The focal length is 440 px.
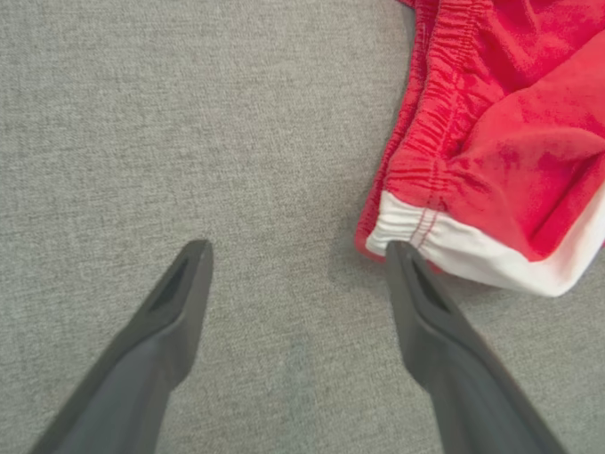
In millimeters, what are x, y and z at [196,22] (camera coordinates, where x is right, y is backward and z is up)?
(-46, -188, 90)

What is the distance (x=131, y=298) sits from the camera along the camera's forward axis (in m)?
0.15

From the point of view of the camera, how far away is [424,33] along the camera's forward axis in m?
0.21

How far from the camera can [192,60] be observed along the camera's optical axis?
181 millimetres

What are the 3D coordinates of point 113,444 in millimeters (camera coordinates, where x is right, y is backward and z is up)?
(-28, -62, -32)

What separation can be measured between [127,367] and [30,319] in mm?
89

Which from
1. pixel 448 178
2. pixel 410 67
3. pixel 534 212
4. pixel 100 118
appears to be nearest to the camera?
pixel 448 178

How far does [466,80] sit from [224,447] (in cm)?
18.4

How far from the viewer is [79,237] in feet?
0.48

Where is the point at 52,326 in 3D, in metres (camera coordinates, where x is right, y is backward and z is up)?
(-0.082, -0.138, -0.033)

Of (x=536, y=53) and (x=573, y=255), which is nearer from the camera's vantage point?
(x=573, y=255)

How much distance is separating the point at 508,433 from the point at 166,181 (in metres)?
0.14

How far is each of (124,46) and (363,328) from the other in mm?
150

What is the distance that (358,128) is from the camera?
0.642 ft

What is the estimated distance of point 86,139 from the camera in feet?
0.52

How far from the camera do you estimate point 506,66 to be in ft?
0.67

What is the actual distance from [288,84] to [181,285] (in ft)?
0.42

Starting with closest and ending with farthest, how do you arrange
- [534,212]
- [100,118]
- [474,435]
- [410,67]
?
[474,435], [100,118], [534,212], [410,67]

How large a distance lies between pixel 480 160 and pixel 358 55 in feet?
0.32

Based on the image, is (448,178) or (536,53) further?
(536,53)

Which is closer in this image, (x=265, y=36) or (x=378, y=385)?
(x=378, y=385)

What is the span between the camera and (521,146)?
0.483 feet

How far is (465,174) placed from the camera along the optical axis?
13.2 centimetres
